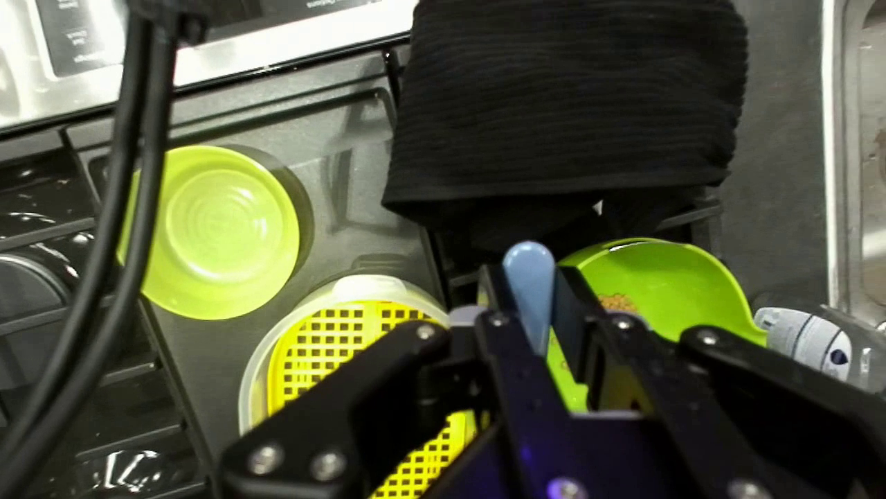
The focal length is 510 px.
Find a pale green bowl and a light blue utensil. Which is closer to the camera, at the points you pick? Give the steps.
Pale green bowl: at (218, 233), depth ~ 39.1 cm
Light blue utensil: at (528, 269), depth ~ 16.4 cm
Compare the depths: 16.4 < 39.1
Closer: light blue utensil
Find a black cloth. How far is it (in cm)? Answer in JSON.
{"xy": [567, 104], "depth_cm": 29.0}
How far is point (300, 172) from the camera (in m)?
0.393
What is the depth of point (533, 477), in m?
0.070
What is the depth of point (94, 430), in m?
0.435
